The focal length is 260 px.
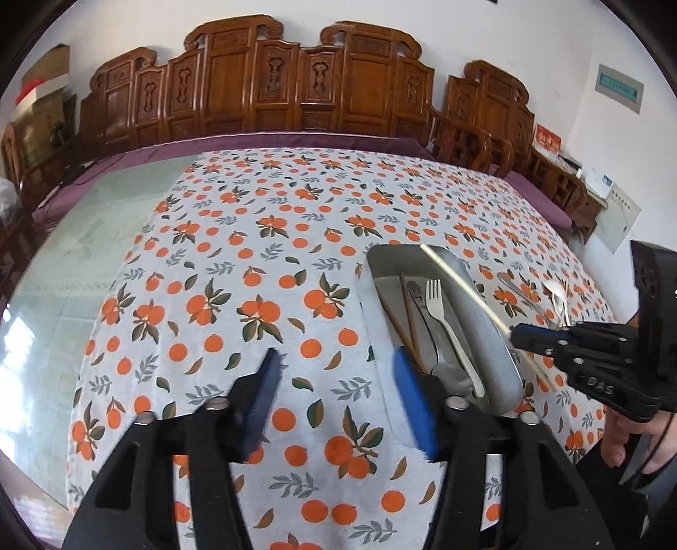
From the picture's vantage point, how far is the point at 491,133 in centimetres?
117.1

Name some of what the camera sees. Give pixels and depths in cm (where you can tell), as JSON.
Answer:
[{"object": "worktop", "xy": [253, 253], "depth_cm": 33.6}, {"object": "glass tabletop", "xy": [63, 270]}]

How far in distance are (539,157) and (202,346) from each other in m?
1.923

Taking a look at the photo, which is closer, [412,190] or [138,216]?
[138,216]

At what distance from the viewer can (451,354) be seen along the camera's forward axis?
0.867 ft

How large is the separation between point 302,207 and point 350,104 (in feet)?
3.329

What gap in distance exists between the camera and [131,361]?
208 mm

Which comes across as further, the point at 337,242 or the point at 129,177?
the point at 129,177

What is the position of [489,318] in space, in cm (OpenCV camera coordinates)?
(16.0, 3.2, 24.2)

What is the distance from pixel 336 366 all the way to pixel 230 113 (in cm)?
132.0

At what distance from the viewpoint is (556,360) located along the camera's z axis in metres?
0.137

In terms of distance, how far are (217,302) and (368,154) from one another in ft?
1.895

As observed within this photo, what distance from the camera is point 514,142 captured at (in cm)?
119.2

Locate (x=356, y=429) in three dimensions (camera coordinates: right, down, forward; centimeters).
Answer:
(1.6, 12.5, 20.6)

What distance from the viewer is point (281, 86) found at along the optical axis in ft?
3.175

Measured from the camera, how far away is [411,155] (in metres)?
1.023

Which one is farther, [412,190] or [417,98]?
[417,98]

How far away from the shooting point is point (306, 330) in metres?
0.269
